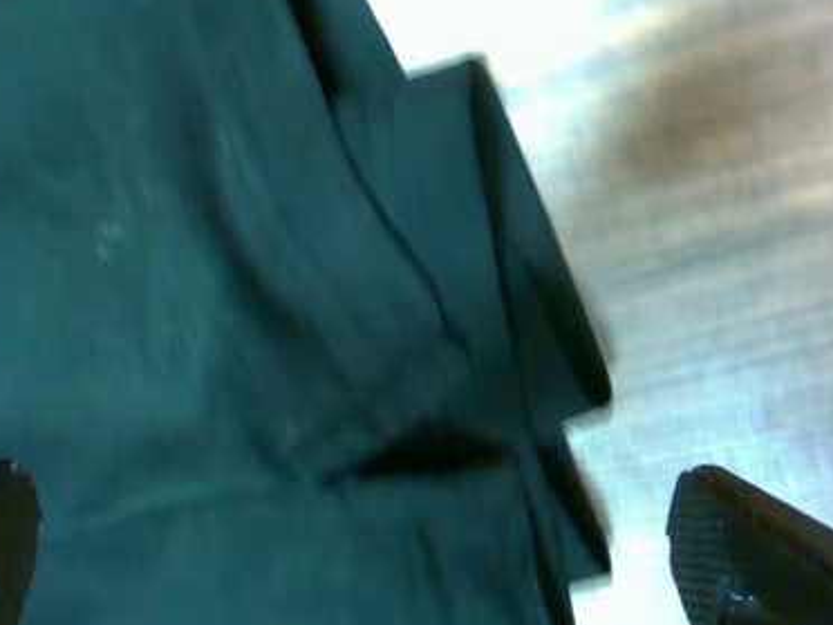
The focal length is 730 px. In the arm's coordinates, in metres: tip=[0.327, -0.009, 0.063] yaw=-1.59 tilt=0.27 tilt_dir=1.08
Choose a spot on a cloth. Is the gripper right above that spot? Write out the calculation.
Cloth: at (137, 249)
Going straight down, the gripper lands at: (433, 297)
Error right in the picture ≈ -0.073 m
Error up in the picture ≈ 0.005 m
Picture right, in the arm's axes = (cos(yaw), sin(yaw)) = (cos(-1.59), sin(-1.59)) = (-0.019, -1.000)
Picture up, in the arm's axes = (-sin(yaw), cos(yaw)) = (1.000, -0.019)
Move = error right * picture right + error up * picture up = -0.073 * (-0.019, -1.000) + 0.005 * (1.000, -0.019) = (0.006, 0.073) m
Goal = tip + move = (0.327, -0.009) + (0.006, 0.073) = (0.333, 0.064) m
Distance to move = sqrt(0.006^2 + 0.073^2) = 0.073 m
Lined up (within 0.02 m)? 0.073 >= 0.02, so no
